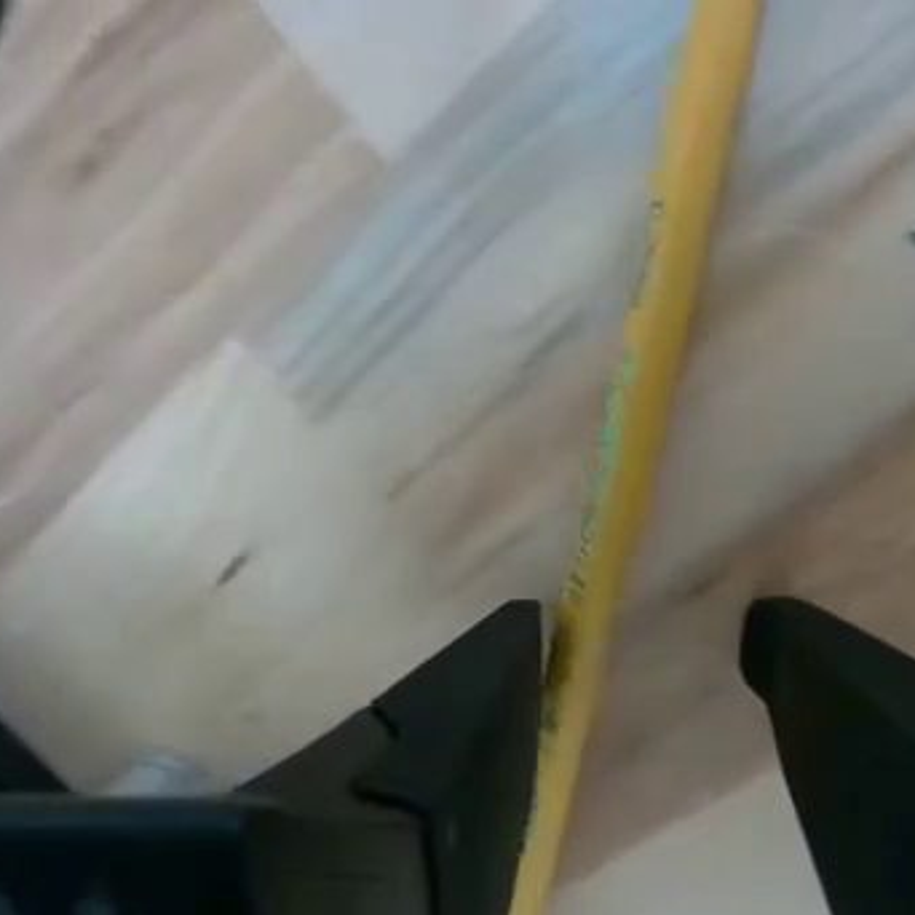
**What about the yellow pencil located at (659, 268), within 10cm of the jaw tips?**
Yes.

